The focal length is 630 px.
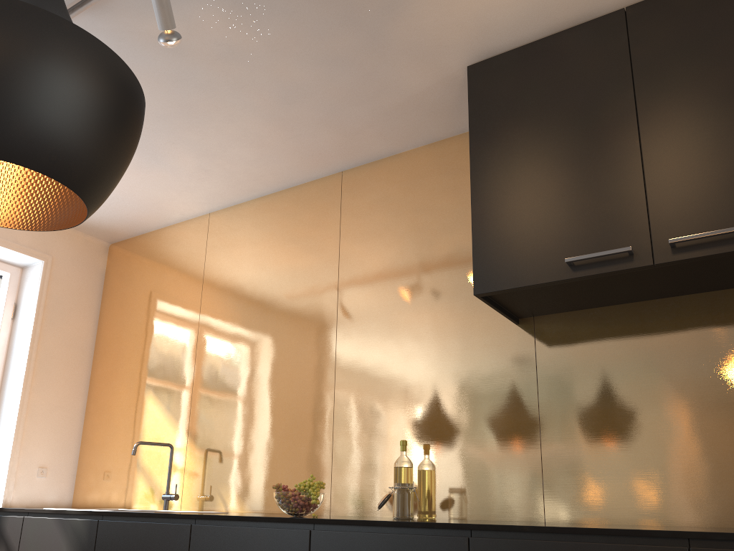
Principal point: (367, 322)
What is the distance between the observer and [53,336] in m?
4.30

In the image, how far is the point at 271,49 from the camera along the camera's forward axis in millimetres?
2694

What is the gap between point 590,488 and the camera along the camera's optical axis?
251 centimetres

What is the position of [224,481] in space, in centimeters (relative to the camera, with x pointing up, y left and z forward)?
(-89, 80, 356)

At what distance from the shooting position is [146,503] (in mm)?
3859

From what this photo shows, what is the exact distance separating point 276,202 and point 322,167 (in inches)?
17.2

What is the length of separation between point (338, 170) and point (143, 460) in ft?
7.09

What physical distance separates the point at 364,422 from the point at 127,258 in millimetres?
2454

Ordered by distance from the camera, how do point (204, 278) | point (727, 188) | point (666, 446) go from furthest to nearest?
point (204, 278) > point (666, 446) > point (727, 188)

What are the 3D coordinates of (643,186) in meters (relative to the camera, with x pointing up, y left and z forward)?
(0.48, -0.96, 2.21)

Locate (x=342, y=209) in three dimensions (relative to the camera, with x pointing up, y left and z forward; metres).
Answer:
(0.64, 0.14, 3.59)

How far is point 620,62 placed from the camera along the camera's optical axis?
237 cm

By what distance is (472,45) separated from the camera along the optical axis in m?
2.64

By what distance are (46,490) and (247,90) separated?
9.50ft

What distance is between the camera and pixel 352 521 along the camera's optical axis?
7.35 feet

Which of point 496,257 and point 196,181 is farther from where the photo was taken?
point 196,181

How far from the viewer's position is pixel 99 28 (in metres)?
2.59

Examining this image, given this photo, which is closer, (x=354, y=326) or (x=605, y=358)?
(x=605, y=358)

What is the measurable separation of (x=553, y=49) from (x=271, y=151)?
1.58m

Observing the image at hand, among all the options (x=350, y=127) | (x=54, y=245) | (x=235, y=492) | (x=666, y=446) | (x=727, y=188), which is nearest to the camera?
(x=727, y=188)

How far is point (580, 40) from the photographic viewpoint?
248 cm

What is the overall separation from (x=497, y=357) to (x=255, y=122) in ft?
5.50
